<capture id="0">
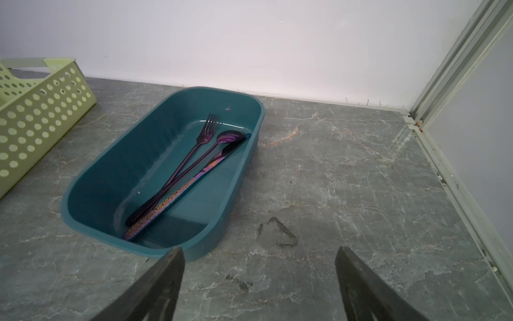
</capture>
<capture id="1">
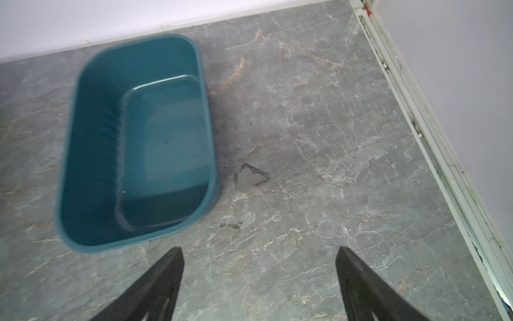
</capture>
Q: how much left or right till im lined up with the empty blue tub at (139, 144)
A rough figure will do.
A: left by 7 inches
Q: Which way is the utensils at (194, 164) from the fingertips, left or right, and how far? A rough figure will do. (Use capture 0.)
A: left by 4 inches
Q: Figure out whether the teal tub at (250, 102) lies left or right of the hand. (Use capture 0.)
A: left
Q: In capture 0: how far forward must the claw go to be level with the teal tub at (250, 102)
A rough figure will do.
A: 10 inches
